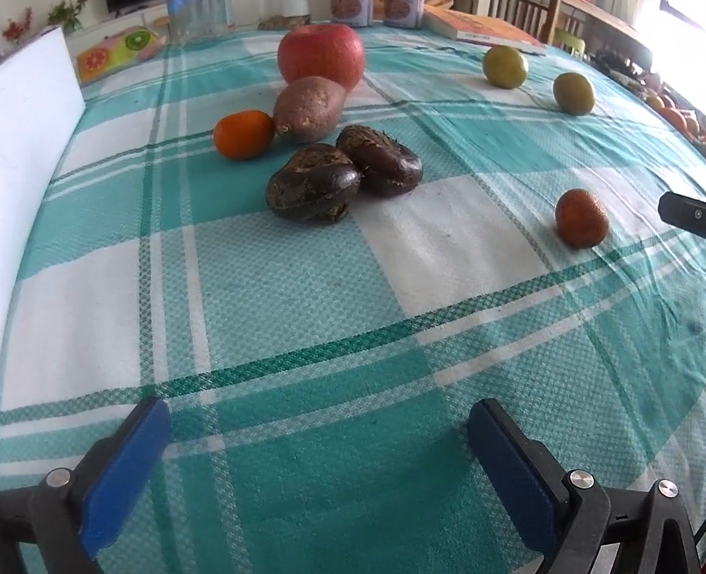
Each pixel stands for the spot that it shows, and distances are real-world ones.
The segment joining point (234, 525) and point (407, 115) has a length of 256 mm.
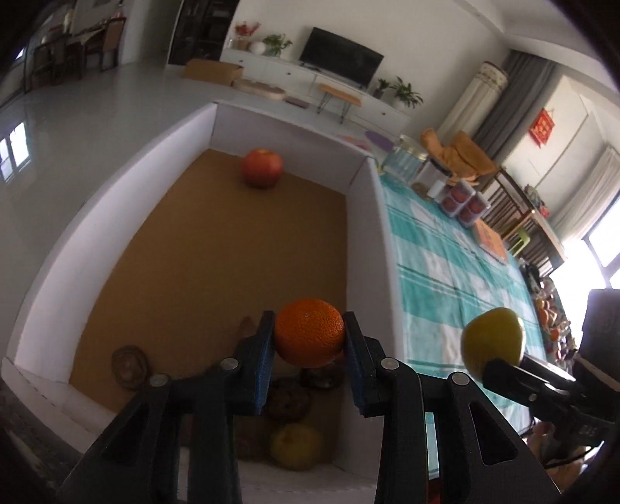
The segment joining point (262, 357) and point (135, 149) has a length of 1629 mm.
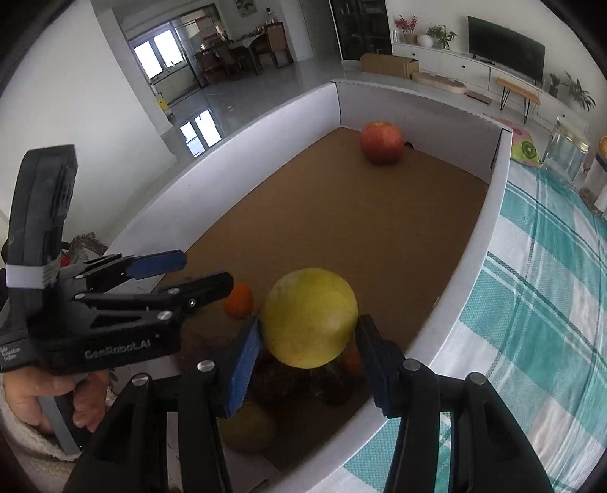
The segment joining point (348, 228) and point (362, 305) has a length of 93 mm.
